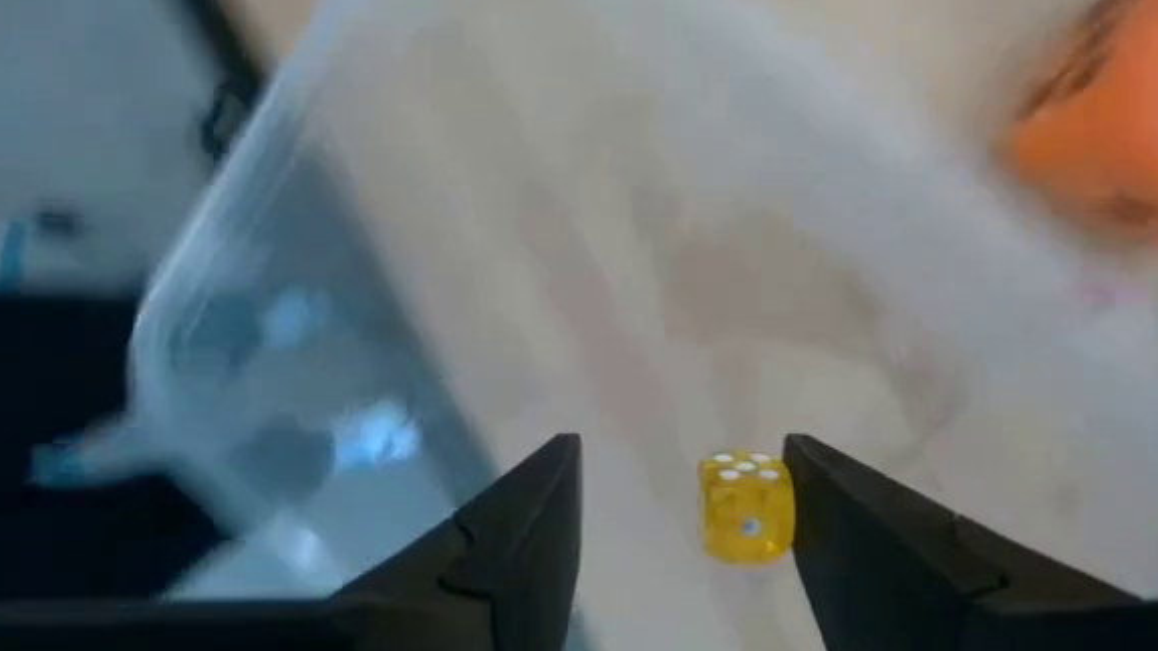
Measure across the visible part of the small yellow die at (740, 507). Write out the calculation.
Real size ≈ 1.4 cm
Edges: (701, 507), (794, 507)
Size in pixels = 794 - 701 = 93 px
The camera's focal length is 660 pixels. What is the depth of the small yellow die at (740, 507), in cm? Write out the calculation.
Distance = focal length * real size / size in pixels = 660 * 1.4 / 93 = 9.9 cm
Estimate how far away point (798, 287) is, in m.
0.288
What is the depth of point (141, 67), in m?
0.334
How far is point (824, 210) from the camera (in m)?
0.280
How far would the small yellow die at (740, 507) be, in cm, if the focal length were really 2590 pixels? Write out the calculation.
Distance = focal length * real size / size in pixels = 2590 * 1.4 / 93 = 39.0 cm
